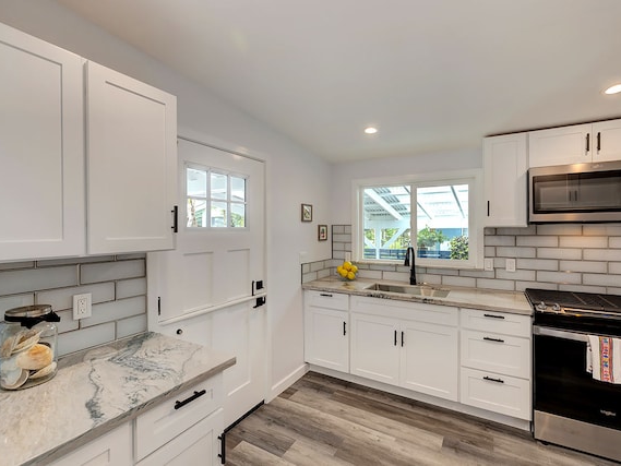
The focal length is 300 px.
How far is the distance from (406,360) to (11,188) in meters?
2.66

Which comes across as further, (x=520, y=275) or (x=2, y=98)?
(x=520, y=275)

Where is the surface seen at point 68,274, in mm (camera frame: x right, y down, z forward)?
(-1047, 180, 1347)

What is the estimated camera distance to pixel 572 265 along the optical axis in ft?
7.92

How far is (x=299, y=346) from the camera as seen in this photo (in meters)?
2.99

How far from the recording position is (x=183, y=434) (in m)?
1.18

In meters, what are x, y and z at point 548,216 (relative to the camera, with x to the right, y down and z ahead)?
(1.76, -0.12, 2.19)

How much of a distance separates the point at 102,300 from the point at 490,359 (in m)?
2.51

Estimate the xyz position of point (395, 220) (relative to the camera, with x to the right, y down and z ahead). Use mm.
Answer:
(933, -131, 3287)

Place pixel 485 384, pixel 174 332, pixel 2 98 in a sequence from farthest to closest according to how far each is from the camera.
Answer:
1. pixel 485 384
2. pixel 174 332
3. pixel 2 98

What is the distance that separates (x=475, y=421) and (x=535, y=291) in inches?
45.3

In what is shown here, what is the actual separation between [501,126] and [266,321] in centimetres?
243

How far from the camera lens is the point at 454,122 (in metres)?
2.27

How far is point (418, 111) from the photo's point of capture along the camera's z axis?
6.93ft

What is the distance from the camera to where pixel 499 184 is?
245 centimetres

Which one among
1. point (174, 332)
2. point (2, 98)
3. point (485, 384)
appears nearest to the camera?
point (2, 98)

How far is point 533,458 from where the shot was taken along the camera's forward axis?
1891mm

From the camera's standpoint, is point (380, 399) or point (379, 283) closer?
point (380, 399)

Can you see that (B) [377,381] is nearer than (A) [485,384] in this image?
No

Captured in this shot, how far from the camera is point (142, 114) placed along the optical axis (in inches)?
52.6

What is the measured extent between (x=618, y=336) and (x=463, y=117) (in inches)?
66.8

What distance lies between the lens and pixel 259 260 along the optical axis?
246 cm

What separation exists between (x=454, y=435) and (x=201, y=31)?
2897mm
